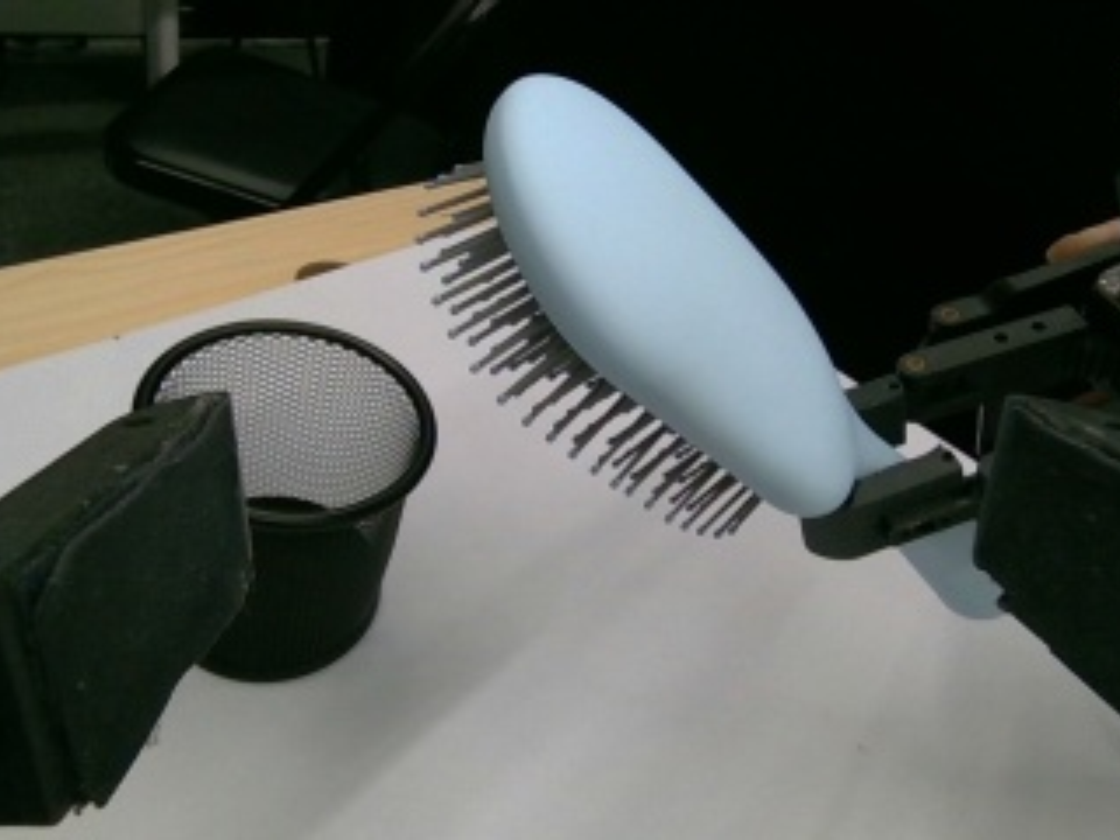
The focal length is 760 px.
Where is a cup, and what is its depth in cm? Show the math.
Pixel: (334, 414)
Edges: (260, 319), (346, 651)
Span in the image = √((346 - 260)² + (651 - 319)²) = 343 px
Actual span ≈ 12.5 cm
Distance from the camera = focal length · actual span / span in the image = 760 · 12.5 / 343 = 27.7 cm
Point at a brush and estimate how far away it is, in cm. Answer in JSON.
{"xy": [617, 299], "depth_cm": 14.7}
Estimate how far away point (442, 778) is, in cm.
26.7
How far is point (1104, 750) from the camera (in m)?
0.371
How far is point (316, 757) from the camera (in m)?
0.259
